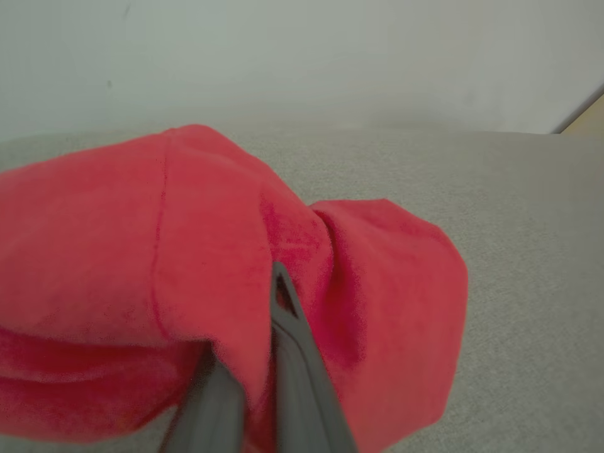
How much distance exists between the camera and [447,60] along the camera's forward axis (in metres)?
0.529

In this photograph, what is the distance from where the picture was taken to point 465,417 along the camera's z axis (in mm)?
141

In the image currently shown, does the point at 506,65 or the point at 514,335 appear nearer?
the point at 514,335

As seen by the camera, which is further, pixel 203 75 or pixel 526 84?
pixel 526 84

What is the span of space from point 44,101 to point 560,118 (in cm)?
99.5

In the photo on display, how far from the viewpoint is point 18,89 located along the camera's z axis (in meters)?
0.337

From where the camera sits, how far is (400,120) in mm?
600

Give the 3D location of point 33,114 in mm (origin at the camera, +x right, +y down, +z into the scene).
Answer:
(-351, -149, 364)

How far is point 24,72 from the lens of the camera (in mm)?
328

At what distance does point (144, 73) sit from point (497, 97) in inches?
24.59

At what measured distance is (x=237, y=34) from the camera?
15.33 inches

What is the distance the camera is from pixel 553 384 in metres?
0.164

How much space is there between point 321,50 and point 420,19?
0.472ft

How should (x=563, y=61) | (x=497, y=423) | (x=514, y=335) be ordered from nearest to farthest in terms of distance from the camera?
(x=497, y=423), (x=514, y=335), (x=563, y=61)

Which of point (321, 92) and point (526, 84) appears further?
point (526, 84)

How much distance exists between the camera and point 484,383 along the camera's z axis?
0.153 meters

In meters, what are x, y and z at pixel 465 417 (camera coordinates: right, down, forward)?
(0.076, 0.088, 0.141)

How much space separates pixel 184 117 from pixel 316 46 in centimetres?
21.0

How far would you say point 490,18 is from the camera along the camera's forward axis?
0.491 metres

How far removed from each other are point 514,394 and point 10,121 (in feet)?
1.886

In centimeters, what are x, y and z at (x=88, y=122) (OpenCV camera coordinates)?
(-29.8, -14.7, 40.1)

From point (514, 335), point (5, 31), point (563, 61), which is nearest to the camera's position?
point (514, 335)

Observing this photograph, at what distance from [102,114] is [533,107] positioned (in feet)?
2.652
